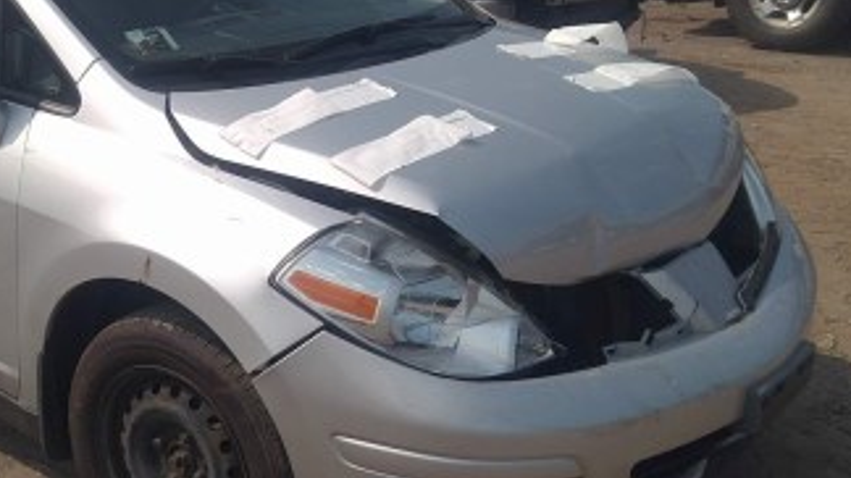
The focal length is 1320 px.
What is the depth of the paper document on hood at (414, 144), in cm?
294.3
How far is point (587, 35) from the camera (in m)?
4.113
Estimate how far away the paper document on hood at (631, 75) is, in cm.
357.2
